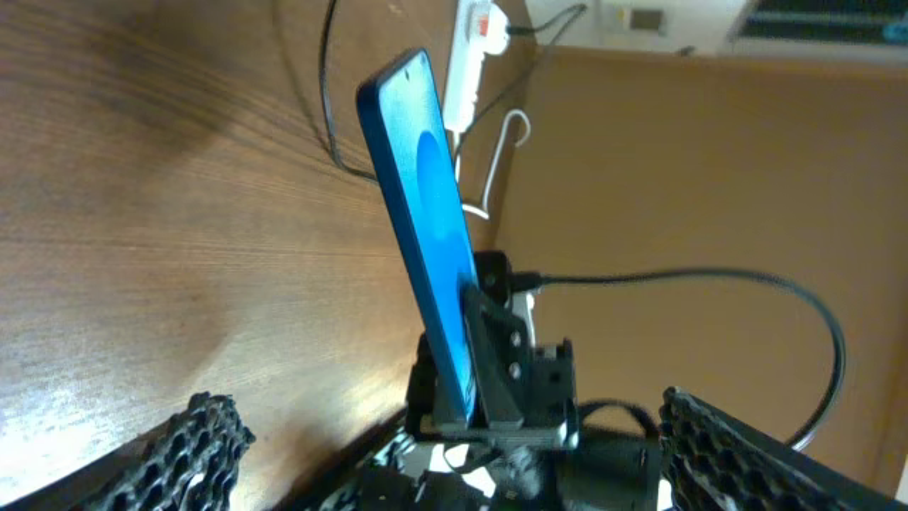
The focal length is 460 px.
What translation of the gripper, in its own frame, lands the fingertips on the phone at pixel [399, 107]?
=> 1.8 cm to the left; 4.9 cm up; 9.3 cm forward
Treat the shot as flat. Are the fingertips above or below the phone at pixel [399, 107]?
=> below
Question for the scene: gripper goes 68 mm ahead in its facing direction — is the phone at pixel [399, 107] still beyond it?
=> yes
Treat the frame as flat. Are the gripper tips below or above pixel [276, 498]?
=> above
